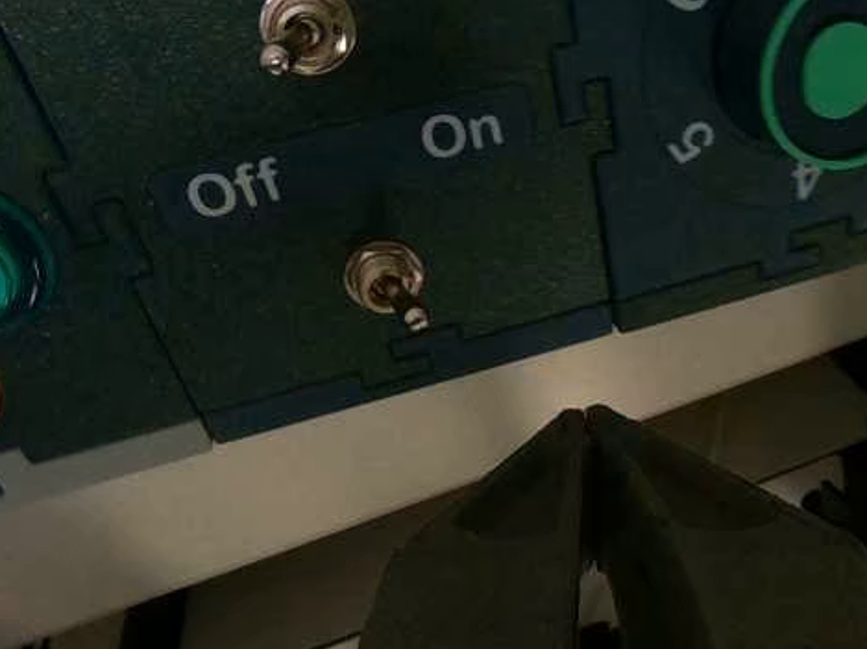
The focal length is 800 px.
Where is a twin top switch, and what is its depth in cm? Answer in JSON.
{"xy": [304, 28], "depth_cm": 14.7}
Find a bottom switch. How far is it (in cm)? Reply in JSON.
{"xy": [389, 285], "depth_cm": 17.1}
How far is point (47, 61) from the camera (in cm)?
14.0
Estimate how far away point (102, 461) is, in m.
0.182
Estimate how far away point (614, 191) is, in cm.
17.8
